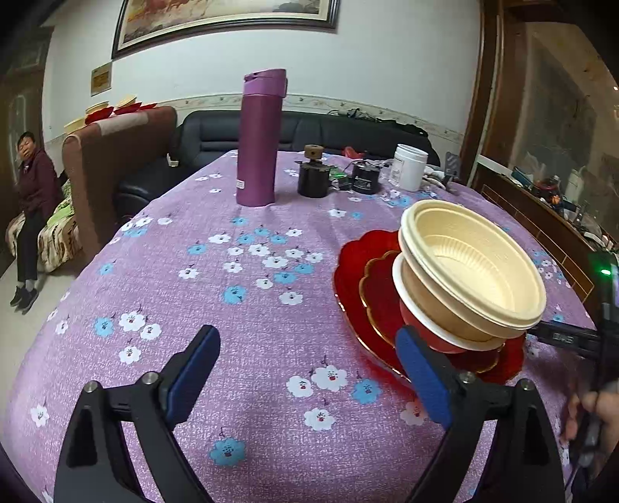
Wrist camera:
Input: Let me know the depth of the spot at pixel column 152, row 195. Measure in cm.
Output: 101.7 cm
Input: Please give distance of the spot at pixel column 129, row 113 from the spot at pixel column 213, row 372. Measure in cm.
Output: 155.7 cm
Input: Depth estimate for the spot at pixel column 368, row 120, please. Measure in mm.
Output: 1446 mm
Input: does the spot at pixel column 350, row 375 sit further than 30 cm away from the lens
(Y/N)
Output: N
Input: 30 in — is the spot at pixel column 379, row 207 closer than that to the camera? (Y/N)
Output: Y
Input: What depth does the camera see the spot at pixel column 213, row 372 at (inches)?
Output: 6.0 in
